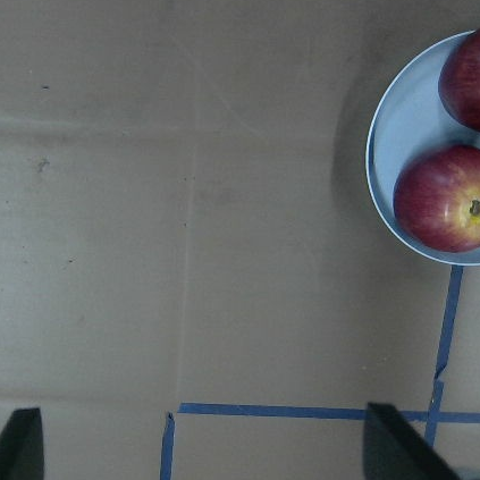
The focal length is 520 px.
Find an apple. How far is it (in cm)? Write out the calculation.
Pixel: (455, 194)
Opposite edges: (436, 150), (473, 248)
Apparent size = √((473 - 436)² + (248 - 150)²) = 105 px
Physical size ≈ 7.5 cm
Depth = focal length · physical size / apparent size = 520 · 7.5 / 105 = 37.1 cm
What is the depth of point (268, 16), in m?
0.406
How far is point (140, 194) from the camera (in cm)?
42.8
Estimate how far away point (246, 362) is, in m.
0.457
